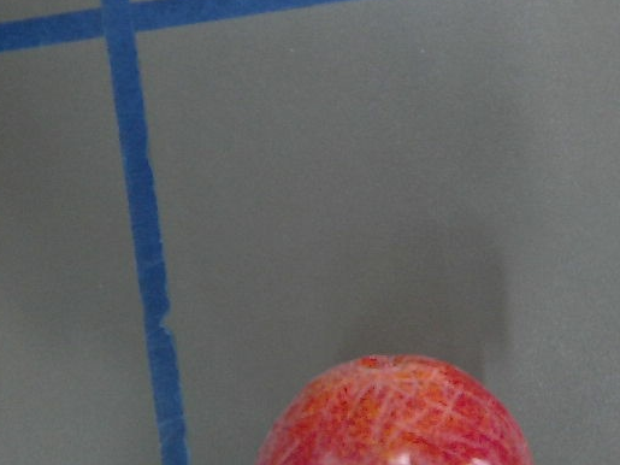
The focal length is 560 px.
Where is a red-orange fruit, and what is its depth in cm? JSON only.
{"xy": [393, 412], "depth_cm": 13.8}
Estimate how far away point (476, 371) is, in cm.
18.7
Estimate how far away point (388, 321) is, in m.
0.187
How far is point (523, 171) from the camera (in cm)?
18.6
